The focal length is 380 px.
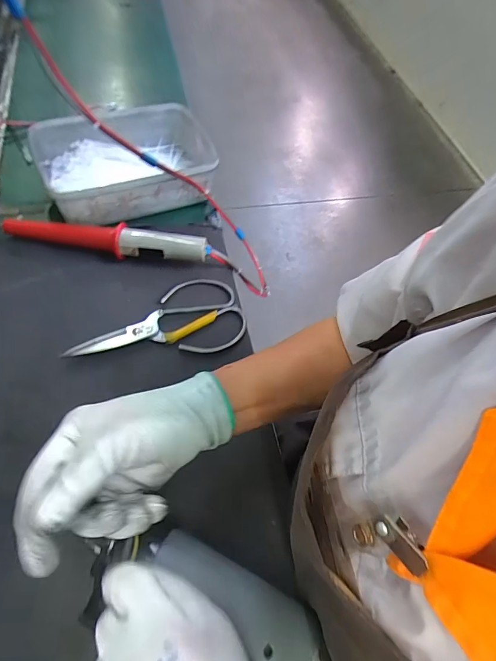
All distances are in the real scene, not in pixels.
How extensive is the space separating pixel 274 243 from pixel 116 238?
3.541ft

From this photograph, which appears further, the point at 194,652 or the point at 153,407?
the point at 153,407

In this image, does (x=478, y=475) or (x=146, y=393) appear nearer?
(x=478, y=475)

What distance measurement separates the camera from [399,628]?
0.157m

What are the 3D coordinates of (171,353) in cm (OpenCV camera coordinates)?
(-8.6, 2.6, 42.1)

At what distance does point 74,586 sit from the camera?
0.304m

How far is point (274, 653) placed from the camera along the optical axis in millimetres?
243

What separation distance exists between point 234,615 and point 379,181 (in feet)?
5.992

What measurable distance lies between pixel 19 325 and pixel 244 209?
1.294 meters

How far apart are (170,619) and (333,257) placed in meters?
1.451

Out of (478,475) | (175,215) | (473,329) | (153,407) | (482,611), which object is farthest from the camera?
(175,215)

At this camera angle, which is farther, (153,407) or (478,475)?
(153,407)

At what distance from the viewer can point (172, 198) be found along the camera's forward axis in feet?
1.692

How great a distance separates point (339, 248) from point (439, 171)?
712mm

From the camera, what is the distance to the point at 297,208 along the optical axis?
1632mm

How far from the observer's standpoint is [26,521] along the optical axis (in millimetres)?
225

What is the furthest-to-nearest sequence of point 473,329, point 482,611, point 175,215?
point 175,215 → point 473,329 → point 482,611

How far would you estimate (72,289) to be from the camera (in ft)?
1.485

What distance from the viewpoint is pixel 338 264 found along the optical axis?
5.026ft

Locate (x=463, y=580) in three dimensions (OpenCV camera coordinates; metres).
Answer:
(0.080, 0.093, 0.142)

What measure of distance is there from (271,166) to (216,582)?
163.0 centimetres

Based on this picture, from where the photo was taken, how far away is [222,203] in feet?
5.173

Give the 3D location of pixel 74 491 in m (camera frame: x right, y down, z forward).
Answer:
(-0.107, 0.099, 0.232)
